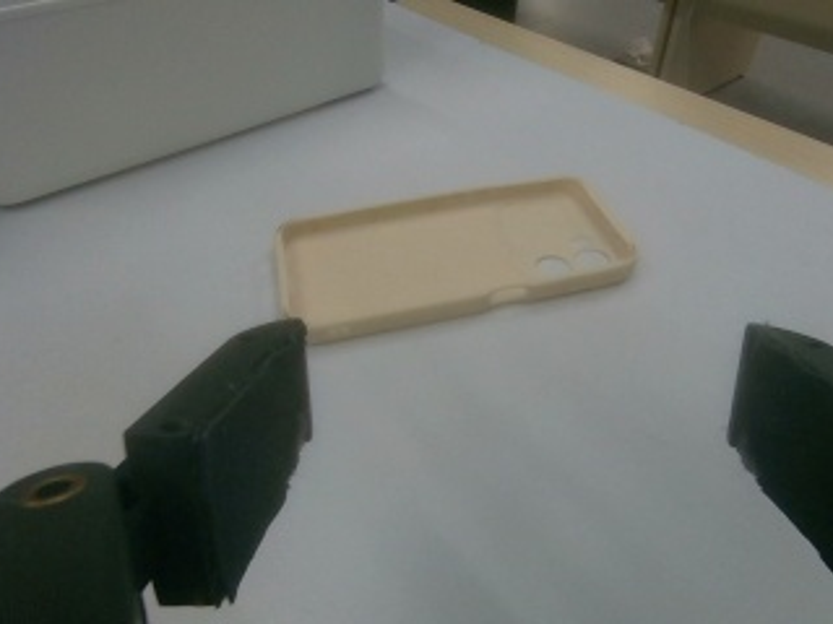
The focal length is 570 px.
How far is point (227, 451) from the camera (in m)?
0.068
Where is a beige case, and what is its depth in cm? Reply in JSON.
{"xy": [396, 266], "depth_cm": 27.5}
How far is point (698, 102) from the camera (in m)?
0.458
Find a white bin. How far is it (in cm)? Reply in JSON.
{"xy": [76, 87], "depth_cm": 29.0}
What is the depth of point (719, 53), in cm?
186.2
